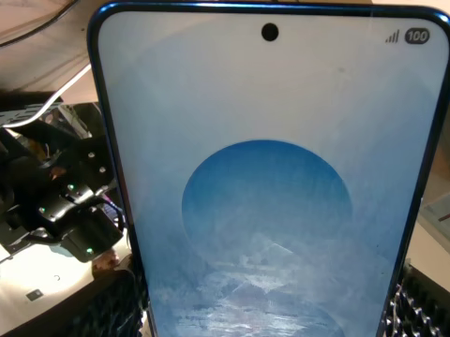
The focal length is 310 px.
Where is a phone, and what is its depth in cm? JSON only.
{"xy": [275, 101], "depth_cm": 6.9}
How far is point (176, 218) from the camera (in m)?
0.083
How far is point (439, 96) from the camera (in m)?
0.067
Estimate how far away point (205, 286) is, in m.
0.093
